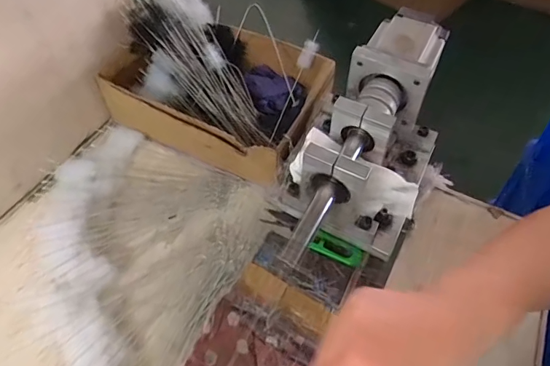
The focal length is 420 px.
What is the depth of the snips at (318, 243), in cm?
46.4
